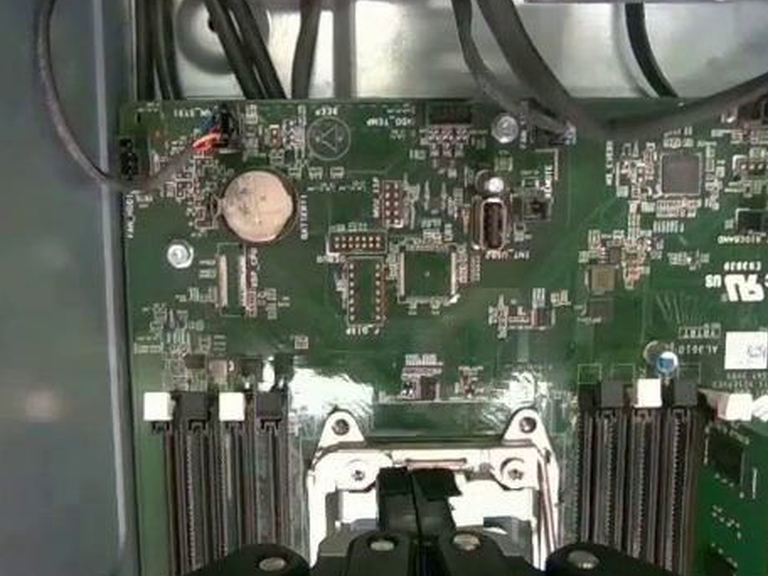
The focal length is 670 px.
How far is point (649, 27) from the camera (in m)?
0.202
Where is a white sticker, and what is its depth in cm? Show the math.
Location: (743, 347)
Endpoints: (725, 350), (767, 350)
Apparent size = 767 − 725 = 42 px
Real size ≈ 1.3 cm
Distance from the camera = focal length × real size / apparent size = 670 × 1.3 / 42 = 20.7 cm
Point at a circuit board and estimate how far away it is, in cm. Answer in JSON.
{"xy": [426, 266], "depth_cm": 19.6}
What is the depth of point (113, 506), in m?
0.190
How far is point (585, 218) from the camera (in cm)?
19.5
